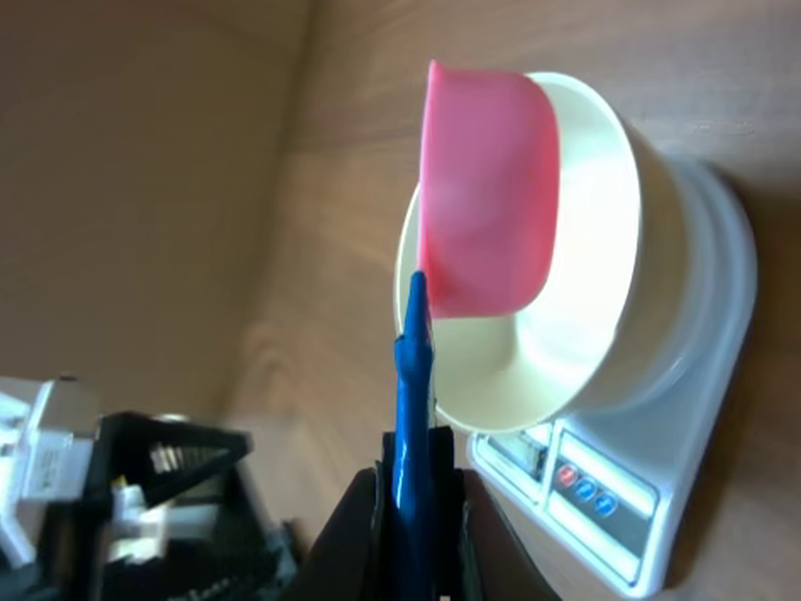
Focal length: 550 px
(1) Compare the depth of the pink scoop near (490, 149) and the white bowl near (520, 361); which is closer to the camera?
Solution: The pink scoop.
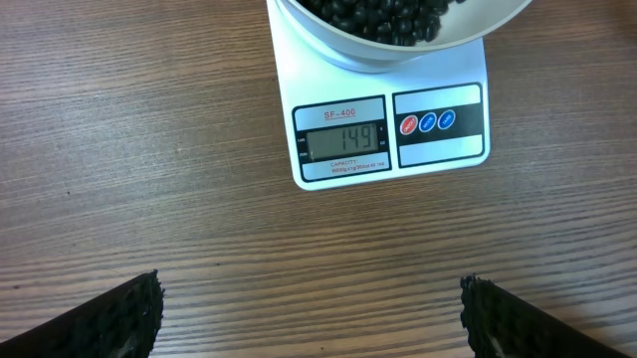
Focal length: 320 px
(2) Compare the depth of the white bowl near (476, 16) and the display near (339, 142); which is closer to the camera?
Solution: The white bowl.
